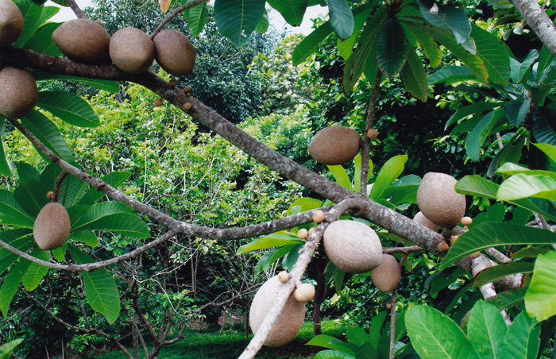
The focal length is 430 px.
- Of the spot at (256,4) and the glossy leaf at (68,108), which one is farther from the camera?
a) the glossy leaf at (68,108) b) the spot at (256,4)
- a
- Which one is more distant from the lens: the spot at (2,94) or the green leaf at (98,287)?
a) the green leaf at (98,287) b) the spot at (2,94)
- a
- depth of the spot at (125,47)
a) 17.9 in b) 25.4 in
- b
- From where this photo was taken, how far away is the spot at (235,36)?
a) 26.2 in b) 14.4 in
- a
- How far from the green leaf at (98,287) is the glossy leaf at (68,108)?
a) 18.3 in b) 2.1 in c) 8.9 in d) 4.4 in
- a
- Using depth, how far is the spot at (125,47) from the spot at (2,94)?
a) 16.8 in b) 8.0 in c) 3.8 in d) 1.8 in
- b
